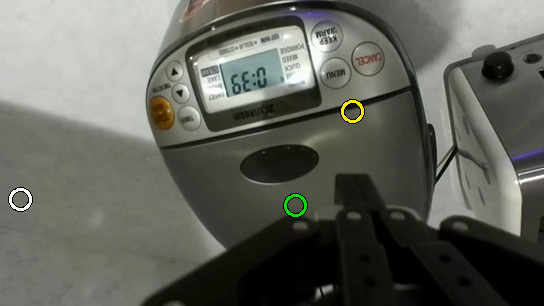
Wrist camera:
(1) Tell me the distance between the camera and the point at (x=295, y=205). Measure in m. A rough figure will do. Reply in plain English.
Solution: Depth: 0.30 m.
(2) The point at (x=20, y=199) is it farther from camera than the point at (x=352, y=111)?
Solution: Yes
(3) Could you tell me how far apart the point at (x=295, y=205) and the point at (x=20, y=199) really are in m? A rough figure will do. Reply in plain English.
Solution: About 0.58 m apart.
